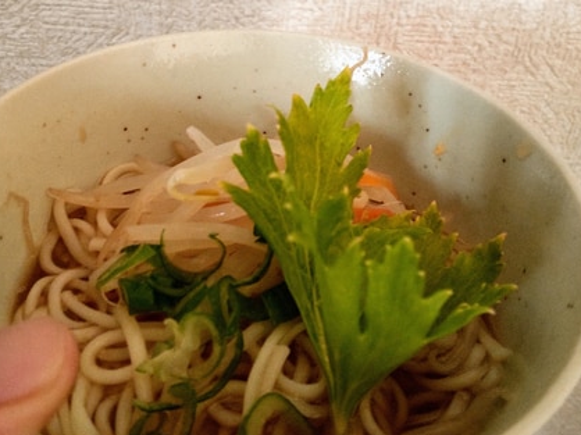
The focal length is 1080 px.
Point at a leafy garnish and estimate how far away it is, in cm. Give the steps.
Pixel: (350, 259)
Opposite edges: (278, 111), (414, 353)
Apparent size = sqrt((414 - 278)^2 + (353 - 111)^2) = 278 px
Physical size ≈ 4.8 cm
Distance = focal length * physical size / apparent size = 1080 * 4.8 / 278 = 18.6 cm
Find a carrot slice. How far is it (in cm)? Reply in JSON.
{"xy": [377, 181], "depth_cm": 23.5}
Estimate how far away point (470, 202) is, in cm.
23.6
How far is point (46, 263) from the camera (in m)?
0.231
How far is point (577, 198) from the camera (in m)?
0.205
